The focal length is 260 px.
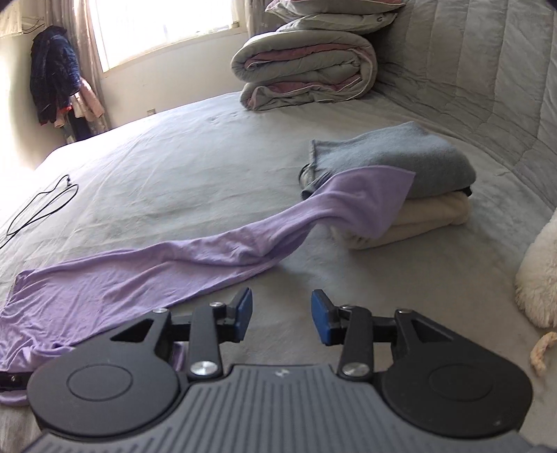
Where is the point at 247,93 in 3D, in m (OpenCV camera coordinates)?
(-0.118, -0.499, 0.835)

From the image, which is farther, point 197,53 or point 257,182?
point 197,53

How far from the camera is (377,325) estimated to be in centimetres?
8.7

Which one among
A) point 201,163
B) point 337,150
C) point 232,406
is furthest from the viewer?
point 201,163

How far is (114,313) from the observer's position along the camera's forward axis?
258mm

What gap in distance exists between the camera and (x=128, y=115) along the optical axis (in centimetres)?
203.9

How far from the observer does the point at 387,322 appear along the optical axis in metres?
0.087

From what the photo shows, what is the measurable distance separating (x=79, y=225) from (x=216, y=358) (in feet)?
1.857

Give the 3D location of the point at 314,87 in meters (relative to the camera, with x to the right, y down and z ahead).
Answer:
(0.119, -0.492, 0.785)

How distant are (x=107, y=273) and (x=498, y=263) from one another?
0.523 m

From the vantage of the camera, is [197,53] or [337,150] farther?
[197,53]

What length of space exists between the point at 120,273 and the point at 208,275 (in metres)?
0.142

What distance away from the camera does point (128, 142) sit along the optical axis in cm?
86.1

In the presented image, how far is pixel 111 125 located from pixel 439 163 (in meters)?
2.791

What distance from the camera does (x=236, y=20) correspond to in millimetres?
1712

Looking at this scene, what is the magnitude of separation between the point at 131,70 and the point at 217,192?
2.358 meters

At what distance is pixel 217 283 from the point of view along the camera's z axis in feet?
0.902

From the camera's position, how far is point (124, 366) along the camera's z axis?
5.2 cm

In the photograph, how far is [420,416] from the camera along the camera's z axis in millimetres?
37

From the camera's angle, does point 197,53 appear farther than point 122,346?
Yes

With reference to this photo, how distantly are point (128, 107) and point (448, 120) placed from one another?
8.457 ft

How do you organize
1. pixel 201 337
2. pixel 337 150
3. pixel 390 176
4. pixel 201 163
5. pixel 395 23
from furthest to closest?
pixel 395 23 → pixel 201 163 → pixel 337 150 → pixel 390 176 → pixel 201 337

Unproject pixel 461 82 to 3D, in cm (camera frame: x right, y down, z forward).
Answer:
(45.9, -37.7, 45.3)
